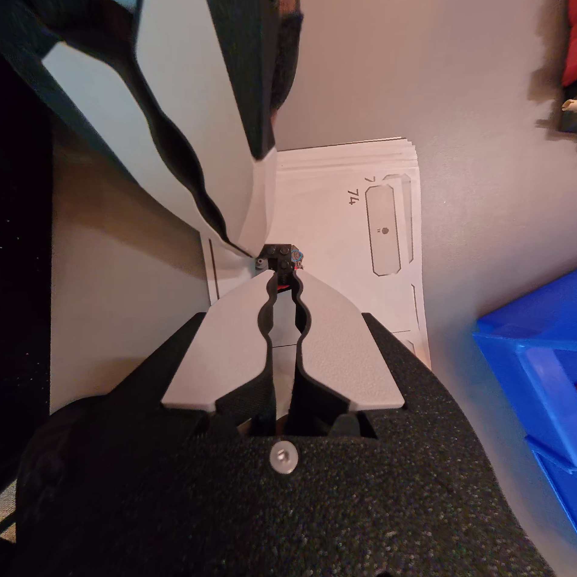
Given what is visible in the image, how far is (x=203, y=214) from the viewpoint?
0.104 meters

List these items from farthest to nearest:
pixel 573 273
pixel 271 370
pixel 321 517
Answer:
pixel 573 273 → pixel 271 370 → pixel 321 517

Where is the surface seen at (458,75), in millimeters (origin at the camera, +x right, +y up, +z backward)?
(103, 129, -148)

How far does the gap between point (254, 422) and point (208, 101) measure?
162 millimetres

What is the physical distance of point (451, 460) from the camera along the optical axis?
0.172 ft

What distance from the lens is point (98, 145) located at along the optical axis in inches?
3.63

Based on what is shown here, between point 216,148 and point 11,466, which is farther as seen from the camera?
point 11,466

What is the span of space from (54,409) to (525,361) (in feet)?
0.878

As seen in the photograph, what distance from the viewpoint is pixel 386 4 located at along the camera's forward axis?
148 mm

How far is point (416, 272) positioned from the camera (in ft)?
0.502

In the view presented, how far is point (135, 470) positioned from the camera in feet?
0.168

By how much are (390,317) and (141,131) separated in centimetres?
15.3

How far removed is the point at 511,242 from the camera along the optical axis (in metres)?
0.151

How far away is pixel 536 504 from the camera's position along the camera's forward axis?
155 mm

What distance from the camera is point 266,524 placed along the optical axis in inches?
1.62

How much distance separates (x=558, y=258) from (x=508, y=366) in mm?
92

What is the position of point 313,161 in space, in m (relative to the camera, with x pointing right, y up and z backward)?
(0.015, 0.079, -0.152)

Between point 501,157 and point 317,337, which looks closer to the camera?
point 317,337

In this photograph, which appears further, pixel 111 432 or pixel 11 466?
pixel 11 466

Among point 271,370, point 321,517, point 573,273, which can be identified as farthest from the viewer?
point 573,273

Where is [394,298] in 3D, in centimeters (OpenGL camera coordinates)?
(6.7, -0.7, -15.4)

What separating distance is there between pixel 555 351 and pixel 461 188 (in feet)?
0.381

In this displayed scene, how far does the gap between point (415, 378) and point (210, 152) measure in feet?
0.312
